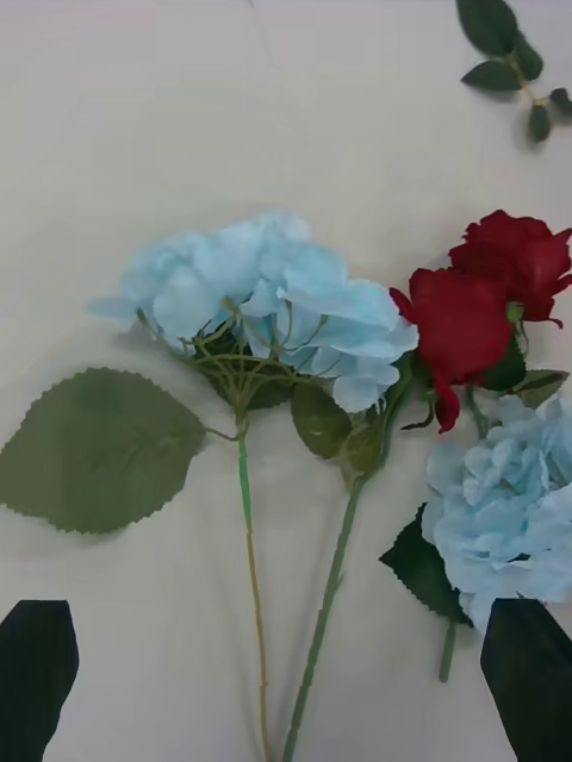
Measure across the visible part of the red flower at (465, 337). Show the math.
True span ≈ 5.7 cm
Edge pixels: (418, 355), (509, 322)
Span in pixels = √((509 − 418)² + (355 − 322)²) = 97 px
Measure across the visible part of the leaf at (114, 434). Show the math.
True span ≈ 9.0 cm
Edge pixels: (55, 524), (150, 381)
Span in pixels = √((150 − 55)² + (524 − 381)²) = 172 px
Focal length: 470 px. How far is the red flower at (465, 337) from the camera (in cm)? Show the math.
Distance from the camera = focal length × true span / span in pixels = 470 × 5.7 / 97 = 27.6 cm
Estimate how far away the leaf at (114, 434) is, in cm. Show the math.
Distance from the camera = focal length × true span / span in pixels = 470 × 9.0 / 172 = 24.6 cm
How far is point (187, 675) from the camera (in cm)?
25.1
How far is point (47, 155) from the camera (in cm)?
28.0
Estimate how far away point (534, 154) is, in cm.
40.3
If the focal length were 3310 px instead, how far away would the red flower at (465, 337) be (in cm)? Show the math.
Distance from the camera = focal length × true span / span in pixels = 3310 × 5.7 / 97 = 194.5 cm
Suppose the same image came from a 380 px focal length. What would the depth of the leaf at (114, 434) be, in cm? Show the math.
Distance from the camera = focal length × true span / span in pixels = 380 × 9.0 / 172 = 19.9 cm
